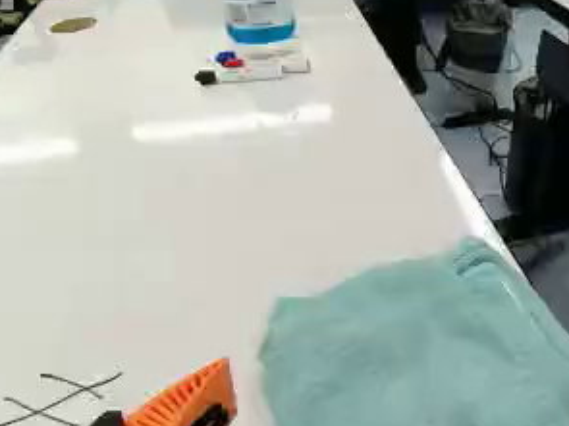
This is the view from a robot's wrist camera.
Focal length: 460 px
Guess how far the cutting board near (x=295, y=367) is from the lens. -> No cutting board in view, so I can't say.
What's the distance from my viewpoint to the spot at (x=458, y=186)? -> 45.2 centimeters
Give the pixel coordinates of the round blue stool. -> This image doesn't seem to have a round blue stool in it.
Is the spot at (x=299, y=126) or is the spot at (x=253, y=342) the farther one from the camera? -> The spot at (x=299, y=126)
